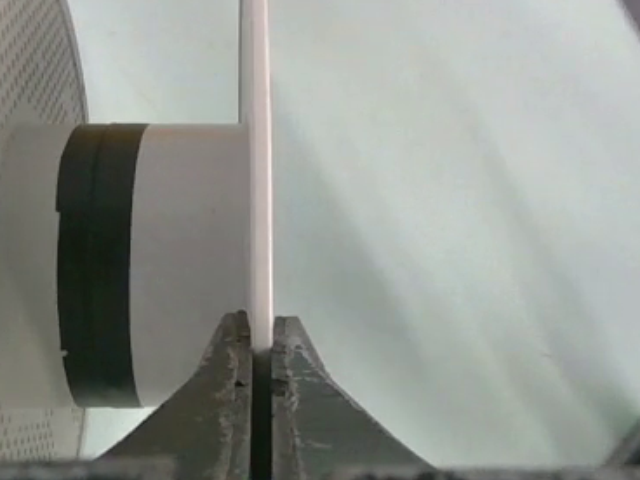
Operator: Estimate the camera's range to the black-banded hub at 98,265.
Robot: 6.4 in
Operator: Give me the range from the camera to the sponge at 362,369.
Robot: sponge not visible
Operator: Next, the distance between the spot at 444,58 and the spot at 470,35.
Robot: 1.4 in
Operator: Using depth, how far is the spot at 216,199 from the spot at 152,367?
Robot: 1.6 in
